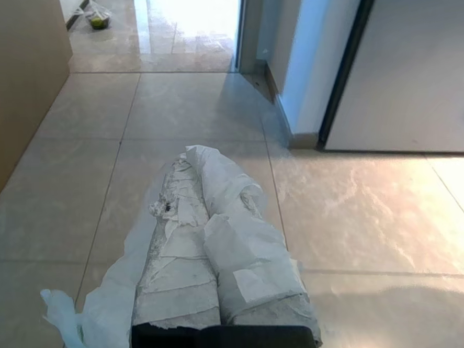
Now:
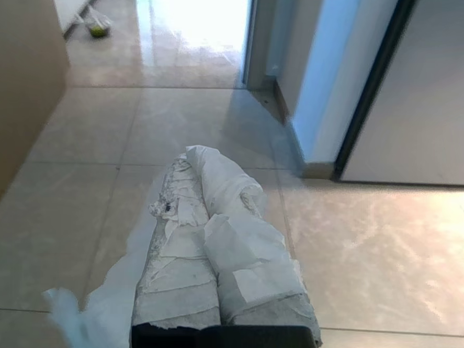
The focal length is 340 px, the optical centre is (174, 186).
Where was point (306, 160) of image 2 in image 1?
[293, 132]
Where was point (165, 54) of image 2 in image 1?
[162, 42]
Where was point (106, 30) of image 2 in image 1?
[105, 21]
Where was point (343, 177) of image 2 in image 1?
[327, 146]
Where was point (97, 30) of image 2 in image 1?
[97, 20]
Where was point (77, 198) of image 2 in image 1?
[83, 168]
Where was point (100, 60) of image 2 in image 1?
[101, 49]
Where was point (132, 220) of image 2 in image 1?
[134, 186]
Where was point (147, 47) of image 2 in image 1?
[145, 37]
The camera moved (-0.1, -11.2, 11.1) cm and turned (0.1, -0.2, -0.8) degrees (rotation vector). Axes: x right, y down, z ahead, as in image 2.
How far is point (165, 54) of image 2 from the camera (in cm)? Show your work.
Same point in image 1: (162, 42)
Lens distortion: small
With the camera's turn undone = (162, 42) rotated by (-0.1, 0.2, 0.8) degrees = (165, 43)
Parallax in y = 43 - 54 = -11 px
Pixels from centre = 43 - 186 = -143 px
Depth = (focal length * move down - pixels from centre * move ahead) / parallax = (340 * (-11.2) - (-143) * 11.1) / (-11) = (-3808 - (-1587.3)) / (-11) = -2220.7 / (-11) = 201.9 cm
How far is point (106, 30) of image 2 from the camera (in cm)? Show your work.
Same point in image 1: (105, 21)
Lens distortion: small
With the camera's turn undone = (105, 21) rotated by (-0.1, 0.2, 0.8) degrees = (109, 21)
Parallax in y = 21 - 30 = -9 px, too small to triangulate
Depth: about 223.5 cm
